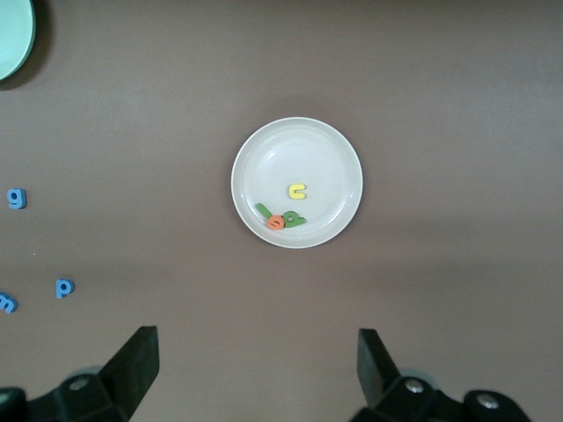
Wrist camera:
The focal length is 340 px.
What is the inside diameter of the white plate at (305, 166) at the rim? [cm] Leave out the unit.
18.8
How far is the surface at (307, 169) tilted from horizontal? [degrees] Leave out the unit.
1
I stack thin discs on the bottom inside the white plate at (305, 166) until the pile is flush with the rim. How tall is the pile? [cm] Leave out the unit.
2.1
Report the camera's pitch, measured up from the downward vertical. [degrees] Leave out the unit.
10
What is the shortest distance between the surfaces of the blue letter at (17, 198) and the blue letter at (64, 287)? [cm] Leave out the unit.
13.0
